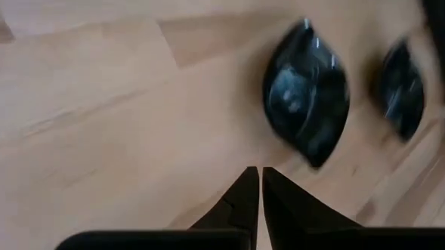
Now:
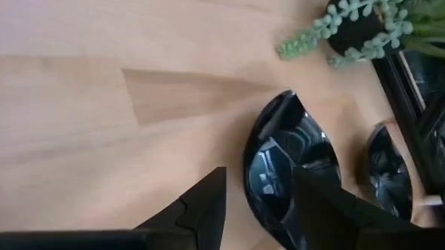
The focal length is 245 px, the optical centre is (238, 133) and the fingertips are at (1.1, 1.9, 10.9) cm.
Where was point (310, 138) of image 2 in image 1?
[319, 69]
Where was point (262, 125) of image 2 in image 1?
[277, 58]
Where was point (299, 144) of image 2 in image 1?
[310, 73]
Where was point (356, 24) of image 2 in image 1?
out of view
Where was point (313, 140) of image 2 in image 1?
[321, 70]
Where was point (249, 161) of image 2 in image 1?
[269, 86]
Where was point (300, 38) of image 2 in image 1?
out of view
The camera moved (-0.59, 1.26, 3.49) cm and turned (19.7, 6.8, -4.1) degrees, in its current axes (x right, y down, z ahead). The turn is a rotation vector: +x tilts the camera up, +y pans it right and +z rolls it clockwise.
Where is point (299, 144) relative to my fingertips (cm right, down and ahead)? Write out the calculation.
Match in image 1: (310, 73)
Lens distortion: small
Without the rotation = (310, 73) rotated by (-19.7, -6.8, 4.1) degrees = (279, 163)
Parallax in x = 279 - 299 = -20 px
Pixels from centre = 279 - 238 = 41 px
Depth = (focal length * move right - pixels from centre * move ahead) / parallax = (245 * (-0.59) - 41 * 3.49) / (-20) = (-144.55 - 143.09) / (-20) = -287.64 / (-20) = 14.4 cm
Right of the camera = (x - centre x) * depth / focal length = (299 - 238) * 14.4 / 245 = 3.6 cm
Down from the camera = (y - centre y) * depth / focal length = (144 - 133) * 14.4 / 245 = 0.6 cm
Offset = (right, down, depth) - fingertips = (3.6, 0.6, 14.4) - (1.1, 1.9, 10.9) = (2.5, -1.3, 3.5) cm
Is that point where the fingertips would close? no
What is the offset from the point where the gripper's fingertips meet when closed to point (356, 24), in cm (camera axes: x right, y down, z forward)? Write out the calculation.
Match in image 1: out of view, so can't triangulate
Estimated depth ≈ 22.9 cm
Right of the camera = (x - centre x) * depth / focal length = (356 - 238) * 22.9 / 245 = 11.0 cm
Down from the camera = (y - centre y) * depth / focal length = (24 - 133) * 22.9 / 245 = -10.2 cm
Offset = (right, down, depth) - fingertips = (11.0, -10.2, 22.9) - (1.1, 1.9, 10.9) = (9.9, -12.1, 12.0) cm
Is that point where the fingertips would close? no
